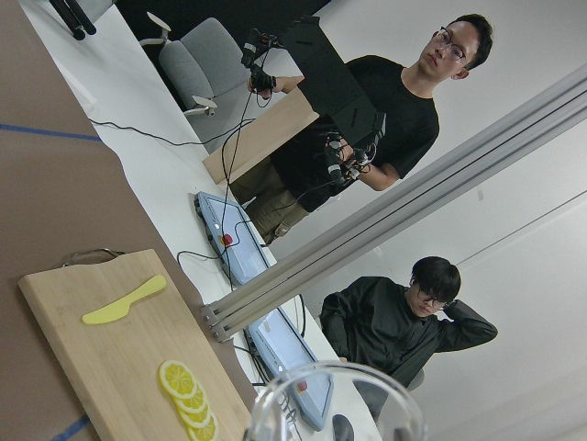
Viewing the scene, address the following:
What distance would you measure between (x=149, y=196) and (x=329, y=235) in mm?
541

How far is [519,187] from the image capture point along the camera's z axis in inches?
92.46

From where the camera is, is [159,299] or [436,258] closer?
[159,299]

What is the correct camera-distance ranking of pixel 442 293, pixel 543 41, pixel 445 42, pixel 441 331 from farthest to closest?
pixel 543 41 → pixel 441 331 → pixel 442 293 → pixel 445 42

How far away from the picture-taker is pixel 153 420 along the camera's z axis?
1.661ft

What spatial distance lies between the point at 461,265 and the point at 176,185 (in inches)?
74.00

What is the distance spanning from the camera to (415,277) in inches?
73.46

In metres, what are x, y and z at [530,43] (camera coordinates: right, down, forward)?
(1.275, -0.947, 2.284)

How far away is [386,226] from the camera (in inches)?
24.94

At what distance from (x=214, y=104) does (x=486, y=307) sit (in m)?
1.930

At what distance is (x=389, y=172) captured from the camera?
5.568 feet

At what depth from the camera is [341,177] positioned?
1.338 meters

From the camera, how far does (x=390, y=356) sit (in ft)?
5.766

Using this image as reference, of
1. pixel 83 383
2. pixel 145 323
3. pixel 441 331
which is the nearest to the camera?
pixel 83 383

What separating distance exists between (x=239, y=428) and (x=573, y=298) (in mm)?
2374

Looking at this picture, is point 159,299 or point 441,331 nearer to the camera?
point 159,299

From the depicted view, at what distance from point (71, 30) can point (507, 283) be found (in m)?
2.391

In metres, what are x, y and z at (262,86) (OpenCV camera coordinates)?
(-0.112, -0.463, 1.486)

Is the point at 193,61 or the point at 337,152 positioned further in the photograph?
the point at 193,61

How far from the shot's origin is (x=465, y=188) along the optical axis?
0.603 metres

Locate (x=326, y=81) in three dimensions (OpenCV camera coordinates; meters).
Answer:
(0.096, -0.409, 1.262)

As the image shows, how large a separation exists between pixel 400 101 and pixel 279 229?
2.305ft

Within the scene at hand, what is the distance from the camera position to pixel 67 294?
1.650 ft
